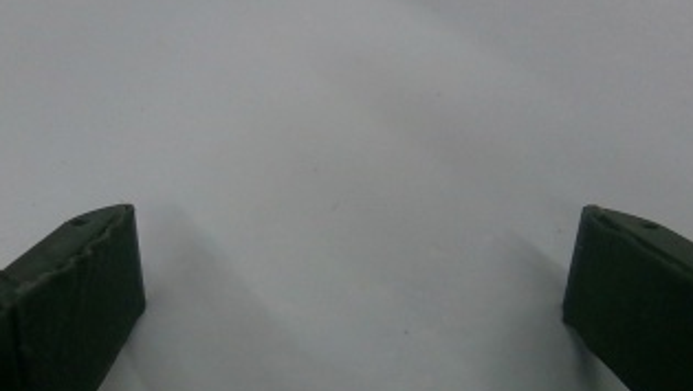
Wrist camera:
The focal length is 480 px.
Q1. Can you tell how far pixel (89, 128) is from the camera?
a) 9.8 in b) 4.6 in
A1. b

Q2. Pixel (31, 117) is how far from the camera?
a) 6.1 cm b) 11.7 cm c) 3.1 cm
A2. b

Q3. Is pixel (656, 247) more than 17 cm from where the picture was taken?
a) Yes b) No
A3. b

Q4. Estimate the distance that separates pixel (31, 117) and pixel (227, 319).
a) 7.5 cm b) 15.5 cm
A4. a

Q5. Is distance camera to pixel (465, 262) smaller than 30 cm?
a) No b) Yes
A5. b

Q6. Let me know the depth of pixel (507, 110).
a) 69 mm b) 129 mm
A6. b

